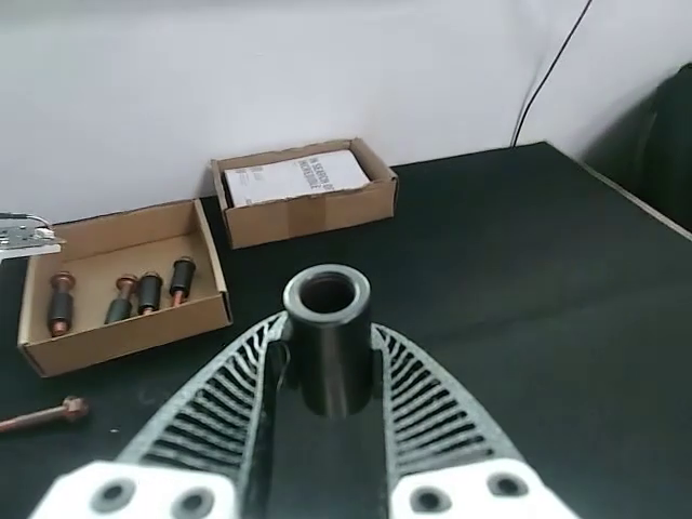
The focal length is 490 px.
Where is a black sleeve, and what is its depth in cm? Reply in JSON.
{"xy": [329, 347], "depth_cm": 11.4}
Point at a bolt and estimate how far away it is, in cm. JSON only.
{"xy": [43, 416], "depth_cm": 35.6}
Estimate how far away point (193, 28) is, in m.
0.486
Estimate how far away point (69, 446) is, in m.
0.354
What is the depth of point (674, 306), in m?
0.433
